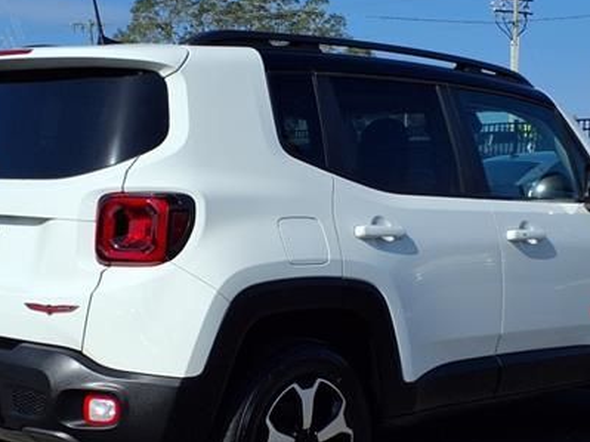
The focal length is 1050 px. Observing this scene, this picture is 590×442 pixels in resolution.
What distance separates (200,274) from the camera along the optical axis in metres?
3.59

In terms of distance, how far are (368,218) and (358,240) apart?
0.12 metres

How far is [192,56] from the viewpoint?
3.89 m

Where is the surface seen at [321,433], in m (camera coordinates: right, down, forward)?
(0.10, 0.83, 4.06)

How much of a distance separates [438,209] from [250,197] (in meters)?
1.06

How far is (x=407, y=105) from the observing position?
466 cm

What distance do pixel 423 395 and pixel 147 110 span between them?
1697 millimetres

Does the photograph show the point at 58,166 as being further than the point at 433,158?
No

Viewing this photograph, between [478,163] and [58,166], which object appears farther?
[478,163]

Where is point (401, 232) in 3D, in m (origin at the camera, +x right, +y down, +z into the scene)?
(0.43, 0.05, 4.28)

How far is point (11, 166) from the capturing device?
13.1 ft

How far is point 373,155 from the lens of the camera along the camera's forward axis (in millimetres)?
4381

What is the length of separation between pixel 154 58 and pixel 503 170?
76.9 inches

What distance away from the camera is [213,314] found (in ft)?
11.8

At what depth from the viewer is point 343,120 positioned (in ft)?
14.1

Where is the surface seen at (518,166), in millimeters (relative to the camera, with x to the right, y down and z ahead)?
(1090, -267, 5128)

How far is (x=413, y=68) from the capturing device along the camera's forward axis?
476cm

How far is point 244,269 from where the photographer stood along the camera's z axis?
3.69m

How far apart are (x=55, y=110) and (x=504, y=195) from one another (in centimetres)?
214

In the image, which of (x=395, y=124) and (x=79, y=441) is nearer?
(x=79, y=441)

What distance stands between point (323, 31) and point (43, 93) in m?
51.3
